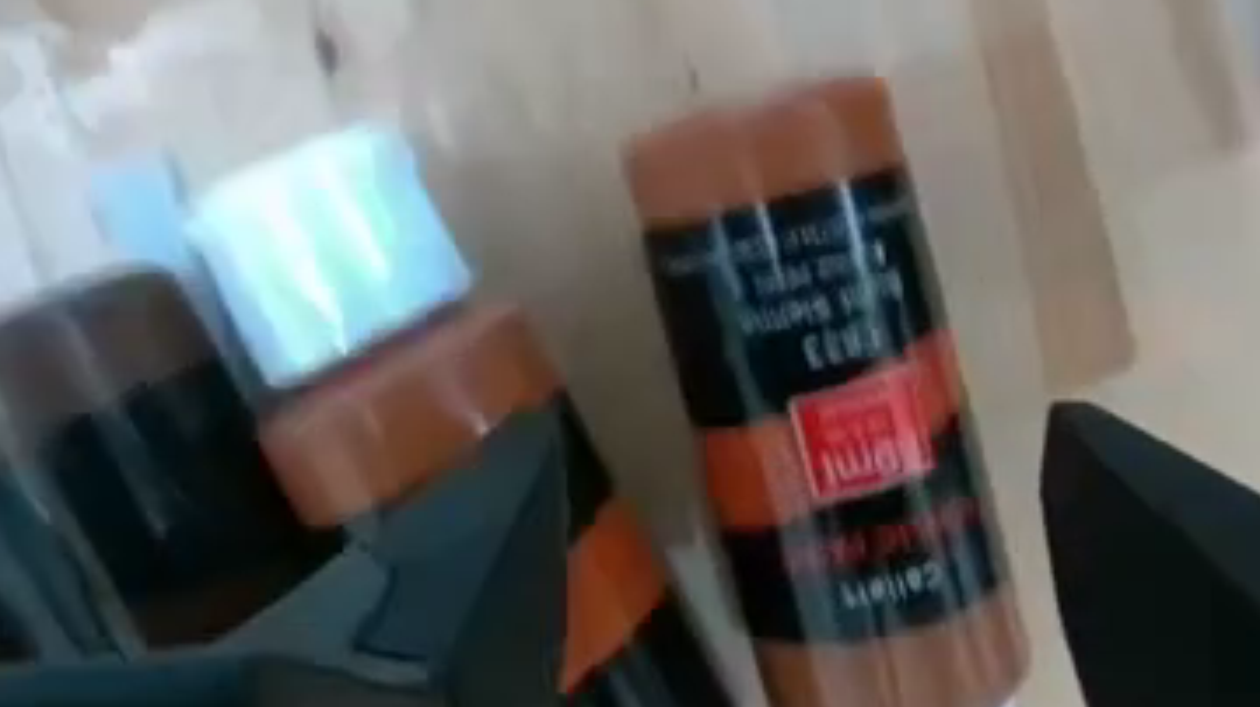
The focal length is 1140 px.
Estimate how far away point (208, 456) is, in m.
0.120
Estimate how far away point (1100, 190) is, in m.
0.166
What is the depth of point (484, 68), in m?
0.153
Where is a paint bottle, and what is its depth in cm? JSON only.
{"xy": [789, 257], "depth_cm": 12.2}
